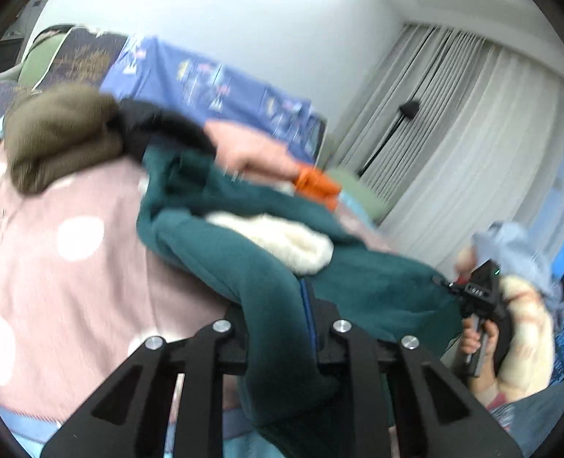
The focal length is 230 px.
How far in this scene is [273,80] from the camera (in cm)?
129.3

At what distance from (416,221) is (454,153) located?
0.501 meters

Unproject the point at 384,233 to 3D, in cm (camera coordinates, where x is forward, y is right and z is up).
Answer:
(134.2, 65.6, -2.9)

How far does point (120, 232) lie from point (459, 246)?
4.416 ft

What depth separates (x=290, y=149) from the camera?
137.8 cm

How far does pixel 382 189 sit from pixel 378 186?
0.041 metres

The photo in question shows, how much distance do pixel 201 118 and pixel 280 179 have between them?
0.765 meters

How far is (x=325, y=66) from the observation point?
4.504 feet

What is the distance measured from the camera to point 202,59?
36.20 inches

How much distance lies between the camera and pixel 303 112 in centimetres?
136.0

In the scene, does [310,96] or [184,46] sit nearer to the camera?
[184,46]

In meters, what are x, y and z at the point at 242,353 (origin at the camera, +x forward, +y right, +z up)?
(0.072, -0.014, -0.045)

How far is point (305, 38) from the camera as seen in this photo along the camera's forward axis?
1165 millimetres

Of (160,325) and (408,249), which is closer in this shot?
(160,325)

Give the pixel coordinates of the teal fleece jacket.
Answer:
(252, 264)

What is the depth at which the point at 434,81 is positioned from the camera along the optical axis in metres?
1.072

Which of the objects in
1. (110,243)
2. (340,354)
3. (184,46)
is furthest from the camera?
(184,46)

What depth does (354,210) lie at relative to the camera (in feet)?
3.810
